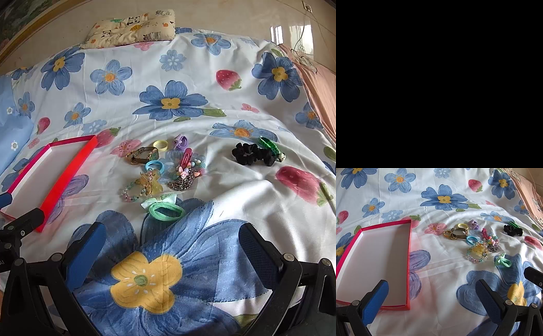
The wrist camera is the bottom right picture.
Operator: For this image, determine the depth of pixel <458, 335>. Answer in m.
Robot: 0.122
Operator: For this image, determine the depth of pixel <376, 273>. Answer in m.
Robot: 0.216
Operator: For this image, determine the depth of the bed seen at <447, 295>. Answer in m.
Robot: 0.179
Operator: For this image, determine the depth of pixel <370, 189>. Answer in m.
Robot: 0.437
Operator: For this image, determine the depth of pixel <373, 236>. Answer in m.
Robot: 0.321
